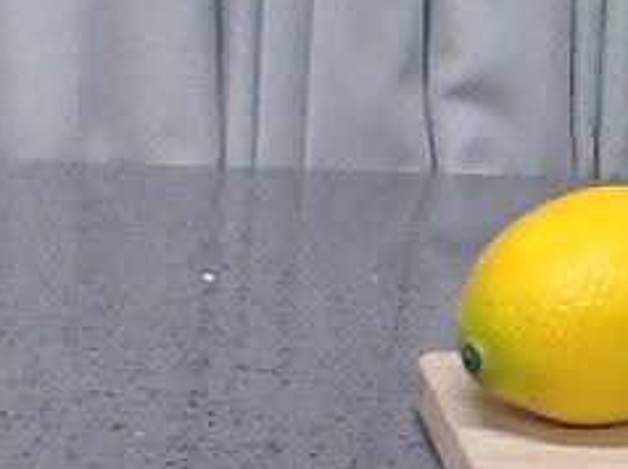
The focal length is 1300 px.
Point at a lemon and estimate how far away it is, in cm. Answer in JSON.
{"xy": [600, 304], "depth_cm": 35.1}
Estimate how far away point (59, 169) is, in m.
0.711
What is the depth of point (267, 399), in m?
0.431
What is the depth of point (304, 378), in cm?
45.0
